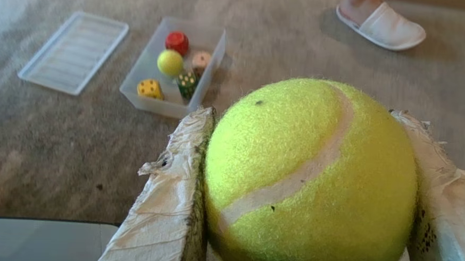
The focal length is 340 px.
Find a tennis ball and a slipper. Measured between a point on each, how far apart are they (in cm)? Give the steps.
Tennis ball: pixel (168, 61), depth ~ 87.8 cm
Slipper: pixel (396, 33), depth ~ 95.4 cm
Gap in the image plane ~ 62.1 cm
Depth gap = 95.4 - 87.8 = 7.6 cm
Straight-line distance = sqrt(gap in the image plane**2 + depth gap**2) = sqrt(62.1**2 + 7.6**2) = 62.6 cm
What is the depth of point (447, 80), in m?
0.939
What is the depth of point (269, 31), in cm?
101.8
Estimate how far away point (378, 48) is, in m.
0.995
